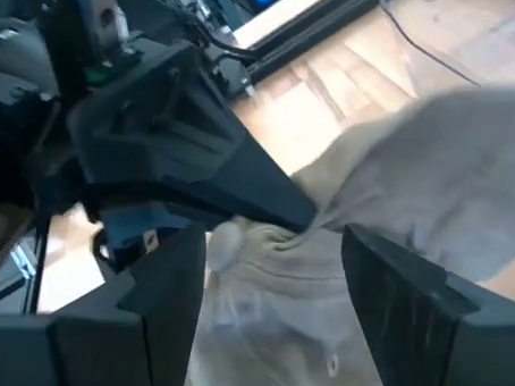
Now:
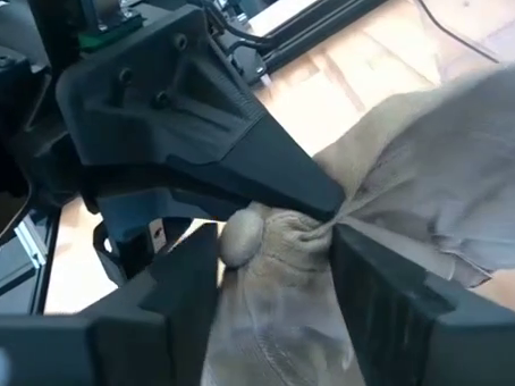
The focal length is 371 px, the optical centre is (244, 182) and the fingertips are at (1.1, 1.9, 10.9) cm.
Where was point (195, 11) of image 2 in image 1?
[189, 48]
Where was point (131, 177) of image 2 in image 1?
[129, 193]
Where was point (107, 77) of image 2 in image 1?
[111, 109]
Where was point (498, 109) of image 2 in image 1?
[449, 133]
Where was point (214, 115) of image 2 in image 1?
[204, 138]
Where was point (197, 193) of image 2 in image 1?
[188, 207]
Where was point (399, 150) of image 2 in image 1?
[365, 170]
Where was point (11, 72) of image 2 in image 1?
[25, 101]
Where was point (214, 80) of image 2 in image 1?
[205, 107]
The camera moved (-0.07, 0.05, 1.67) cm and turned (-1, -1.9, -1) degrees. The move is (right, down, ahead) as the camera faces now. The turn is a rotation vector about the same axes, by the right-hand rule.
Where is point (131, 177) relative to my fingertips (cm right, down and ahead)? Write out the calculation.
Same point in image 1: (129, 193)
Lens distortion: small
With the camera's turn undone = (129, 193) rotated by (1, 1.9, 1) degrees = (142, 185)
Parallax in x = 142 - 131 = 11 px
Pixels from centre = 142 - 244 = -102 px
Depth = (focal length · move right - pixels from centre · move ahead) / parallax = (371 · (-0.07) - (-102) · 1.67) / 11 = (-25.97 - (-170.34)) / 11 = 144.37 / 11 = 13.1 cm
Right of the camera = (x - centre x) · depth / focal length = (131 - 244) · 13.1 / 371 = -4.0 cm
Down from the camera = (y - centre y) · depth / focal length = (177 - 182) · 13.1 / 371 = -0.2 cm
Offset = (right, down, depth) - fingertips = (-4.0, -0.2, 13.1) - (1.1, 1.9, 10.9) = (-5.1, -2.1, 2.2) cm
Between the fingers? no
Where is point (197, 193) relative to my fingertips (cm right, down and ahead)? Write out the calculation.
Same point in image 1: (188, 207)
Lens distortion: small
With the camera's turn undone = (188, 207) rotated by (1, 1.9, 1) degrees = (200, 200)
Parallax in y = 200 - 193 = 7 px, too small to triangulate
Depth by eye ≈ 11.8 cm
Right of the camera = (x - centre x) · depth / focal length = (197 - 244) · 11.8 / 371 = -1.5 cm
Down from the camera = (y - centre y) · depth / focal length = (193 - 182) · 11.8 / 371 = 0.3 cm
Offset = (right, down, depth) - fingertips = (-1.5, 0.3, 11.8) - (1.1, 1.9, 10.9) = (-2.6, -1.6, 0.9) cm
Between the fingers? maybe
